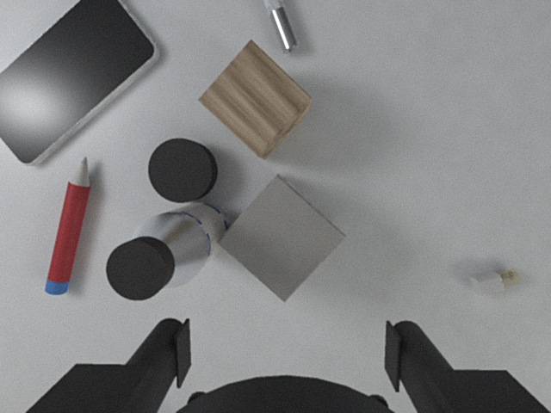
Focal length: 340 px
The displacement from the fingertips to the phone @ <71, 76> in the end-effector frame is 18.1 cm to the left, 14.0 cm up and 16.9 cm forward.
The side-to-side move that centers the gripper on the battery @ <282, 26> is 0.4 cm to the left.
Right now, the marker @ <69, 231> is 24.3 cm from the gripper tips.
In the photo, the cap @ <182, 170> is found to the left of the gripper.
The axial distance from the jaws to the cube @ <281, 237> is 10.7 cm.
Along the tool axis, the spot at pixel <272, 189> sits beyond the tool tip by 10.8 cm.
